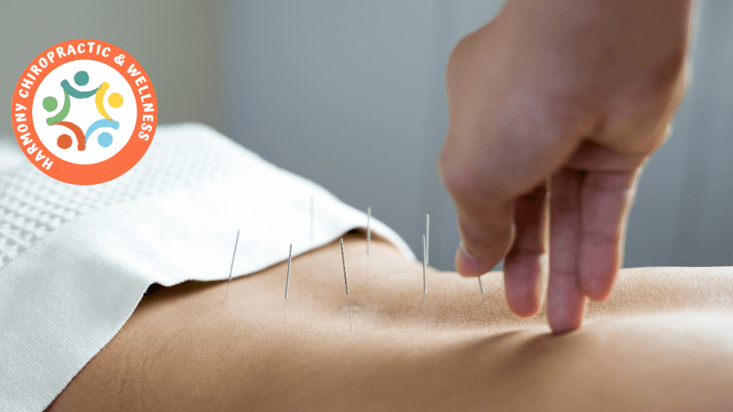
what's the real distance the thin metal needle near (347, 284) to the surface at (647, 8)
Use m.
approx. 0.173m
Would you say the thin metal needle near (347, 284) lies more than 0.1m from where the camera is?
yes
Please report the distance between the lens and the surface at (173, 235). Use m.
approx. 0.327m
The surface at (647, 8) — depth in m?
approx. 0.187m
